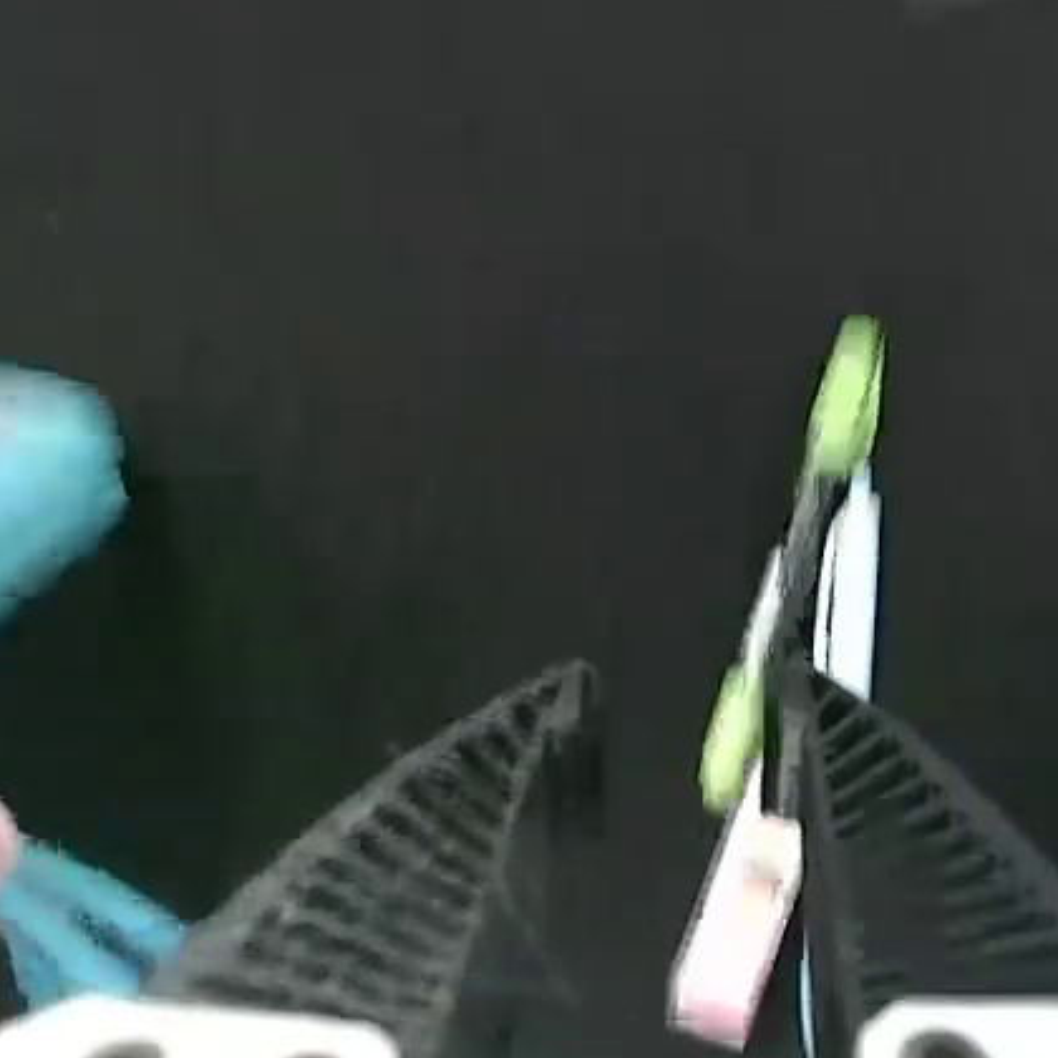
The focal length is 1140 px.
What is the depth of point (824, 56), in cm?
36.9
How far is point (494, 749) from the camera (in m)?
0.11
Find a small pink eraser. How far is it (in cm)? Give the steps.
Location: (756, 875)
Edges: (701, 893), (787, 923)
Apparent span = sqrt((787 - 701)**2 + (923 - 893)**2) = 91 px
True span ~ 2.0 cm
Distance = focal length * true span / apparent span = 1140 * 2.0 / 91 = 25.1 cm
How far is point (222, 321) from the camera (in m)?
0.32
